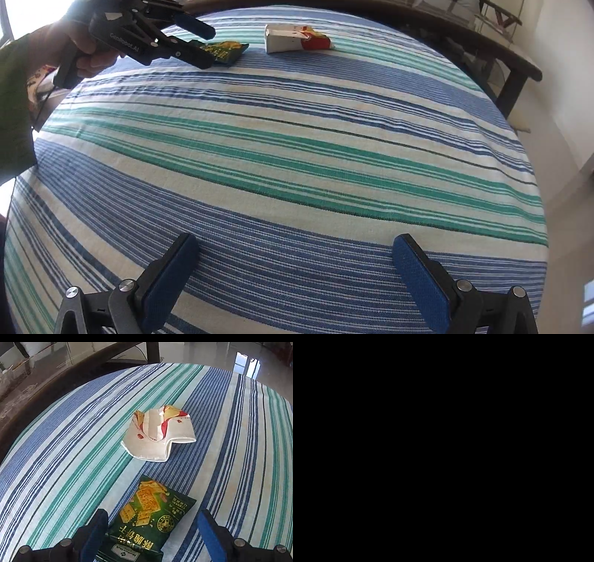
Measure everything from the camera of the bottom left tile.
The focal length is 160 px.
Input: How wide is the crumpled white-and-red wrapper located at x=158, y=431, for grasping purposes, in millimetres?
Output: 67 mm
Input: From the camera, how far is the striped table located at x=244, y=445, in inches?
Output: 6.4 in
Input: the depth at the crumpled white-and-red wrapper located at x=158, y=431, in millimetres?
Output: 162 mm
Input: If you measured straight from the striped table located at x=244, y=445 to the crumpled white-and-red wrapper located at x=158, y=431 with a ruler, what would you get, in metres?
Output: 0.104 m
